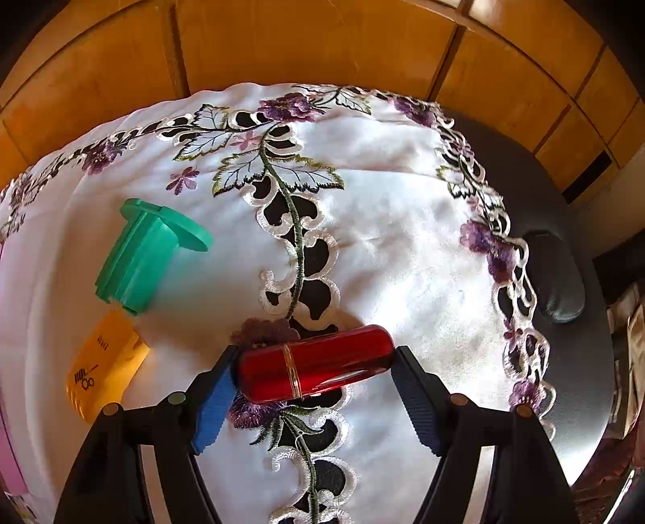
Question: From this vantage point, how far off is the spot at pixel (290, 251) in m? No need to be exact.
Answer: 0.14 meters

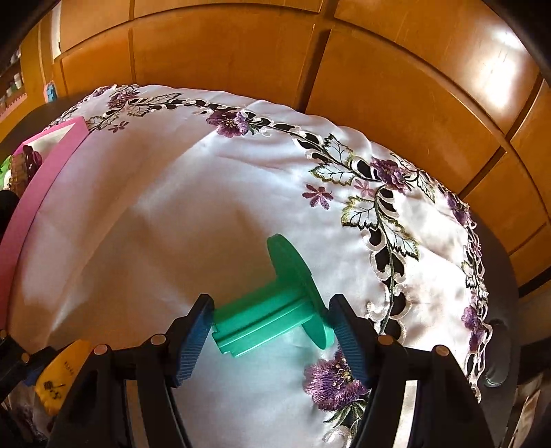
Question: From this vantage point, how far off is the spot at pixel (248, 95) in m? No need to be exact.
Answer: 0.31 meters

